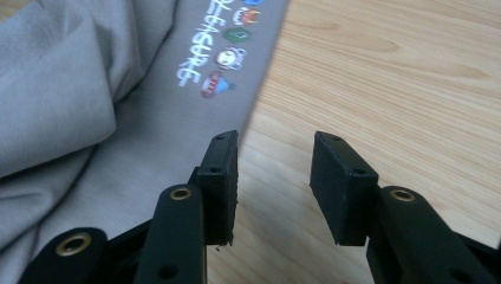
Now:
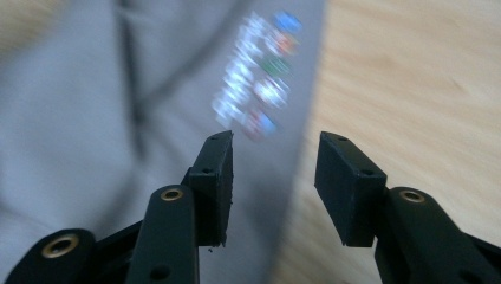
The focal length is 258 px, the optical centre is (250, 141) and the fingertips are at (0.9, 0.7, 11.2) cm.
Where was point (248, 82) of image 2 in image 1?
[211, 49]
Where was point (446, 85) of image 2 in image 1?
[383, 46]
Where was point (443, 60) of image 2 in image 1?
[383, 25]
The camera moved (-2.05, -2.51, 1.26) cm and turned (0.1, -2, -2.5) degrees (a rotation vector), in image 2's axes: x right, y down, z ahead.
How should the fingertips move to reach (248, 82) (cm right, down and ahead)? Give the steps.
Same point in image 1: (211, 49)
Lens distortion: small
With the camera's turn undone = (211, 49) rotated by (-0.1, 2, 2.5) degrees = (224, 48)
Shift in y = 48 − 82 = -34 px
Pixels from centre = 48 − 141 = -93 px
Depth = (focal length × move down − pixels from centre × move ahead) ÷ shift = (258 × (-2.51) − (-93) × 1.26) ÷ (-34) = (-647.58 − (-117.18)) ÷ (-34) = -530.4 ÷ (-34) = 15.6 cm
Right of the camera = (x − centre x) × depth ÷ focal length = (248 − 250) × 15.6 ÷ 258 = -0.1 cm
Down from the camera = (y − centre y) × depth ÷ focal length = (82 − 141) × 15.6 ÷ 258 = -3.6 cm
Offset = (right, down, depth) − fingertips = (-0.1, -3.6, 15.6) − (0.9, 0.7, 11.2) = (-1.0, -4.3, 4.4) cm
If I closed now, would that point be between the fingertips? no
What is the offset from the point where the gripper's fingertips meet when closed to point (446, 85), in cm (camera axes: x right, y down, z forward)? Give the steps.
Same point in image 1: (383, 46)
Lens distortion: small
With the camera's turn undone = (383, 46) rotated by (-0.1, 2, 2.5) degrees = (399, 51)
Shift in x = 399 − 446 = -47 px
Pixels from centre = 399 − 250 = 149 px
Depth = (focal length × move right − pixels from centre × move ahead) ÷ shift = (258 × (-2.05) − 149 × 1.26) ÷ (-47) = (-528.9 − 187.74) ÷ (-47) = -716.64 ÷ (-47) = 15.2 cm
Right of the camera ≈ 11.7 cm
Down from the camera ≈ -3.4 cm
Offset = (right, down, depth) − fingertips = (11.7, -3.4, 15.2) − (0.9, 0.7, 11.2) = (10.8, -4.1, 4.0) cm
If I closed now, would that point be between the fingertips? no
